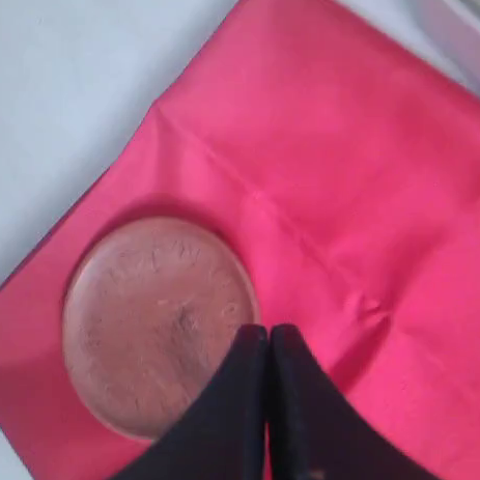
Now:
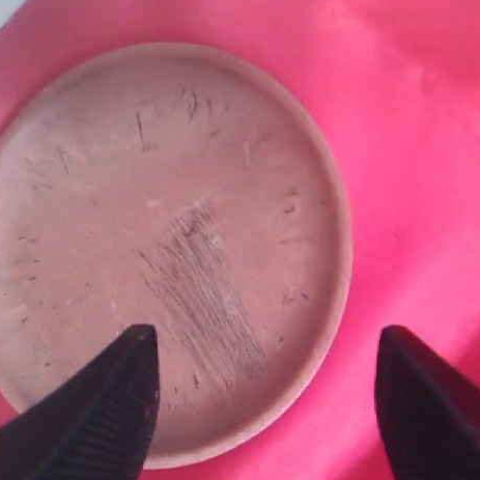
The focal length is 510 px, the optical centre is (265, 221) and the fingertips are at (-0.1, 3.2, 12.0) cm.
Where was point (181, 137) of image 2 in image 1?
[176, 266]
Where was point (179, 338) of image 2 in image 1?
[176, 377]
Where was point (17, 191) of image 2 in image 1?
[89, 294]
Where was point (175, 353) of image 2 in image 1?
[174, 385]
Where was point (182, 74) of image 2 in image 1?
[176, 232]
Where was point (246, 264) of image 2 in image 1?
[210, 338]
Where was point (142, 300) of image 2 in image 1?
[156, 356]
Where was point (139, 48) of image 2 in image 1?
[154, 216]
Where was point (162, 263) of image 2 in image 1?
[166, 336]
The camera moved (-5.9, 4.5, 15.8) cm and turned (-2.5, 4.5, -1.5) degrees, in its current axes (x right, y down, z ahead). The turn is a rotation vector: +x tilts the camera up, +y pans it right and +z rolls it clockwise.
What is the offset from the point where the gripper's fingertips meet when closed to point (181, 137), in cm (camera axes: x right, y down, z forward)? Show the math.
Match in image 1: (176, 266)
Lens distortion: small
Corrected for the turn = (176, 266) rotated by (2.5, -4.5, 1.5) degrees = (133, 241)
Parallax in y = 241 − 137 = 104 px
Pixels from centre = 241 − 221 = 20 px
Depth = (focal length × move down − pixels from centre × move ahead) ÷ parallax = (510 × 4.5 − 20 × 15.8) ÷ 104 = (2295 − 316) ÷ 104 = 1979 ÷ 104 = 19.0 cm
Right of the camera = (x − centre x) × depth ÷ focal length = (181 − 265) × 19.0 ÷ 510 = -3.1 cm
Down from the camera = (y − centre y) × depth ÷ focal length = (137 − 221) × 19.0 ÷ 510 = -3.1 cm
Offset = (right, down, depth) − fingertips = (-3.1, -3.1, 19.0) − (-0.1, 3.2, 12.0) = (-3.0, -6.3, 7.0) cm
Is that point where the fingertips would close? no
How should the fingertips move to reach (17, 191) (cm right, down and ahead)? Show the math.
Match in image 1: (89, 294)
Lens distortion: small
Corrected for the turn = (89, 294) rotated by (2.5, -4.5, 1.5) degrees = (42, 268)
Parallax in y = 268 − 191 = 77 px
Pixels from centre = 268 − 221 = 47 px
Depth = (focal length × move down − pixels from centre × move ahead) ÷ parallax = (510 × 4.5 − 47 × 15.8) ÷ 77 = (2295 − 742.6) ÷ 77 = 1552.4 ÷ 77 = 20.2 cm
Right of the camera = (x − centre x) × depth ÷ focal length = (17 − 265) × 20.2 ÷ 510 = -9.8 cm
Down from the camera = (y − centre y) × depth ÷ focal length = (191 − 221) × 20.2 ÷ 510 = -1.2 cm
Offset = (right, down, depth) − fingertips = (-9.8, -1.2, 20.2) − (-0.1, 3.2, 12.0) = (-9.7, -4.4, 8.2) cm
Is that point where the fingertips would close? no
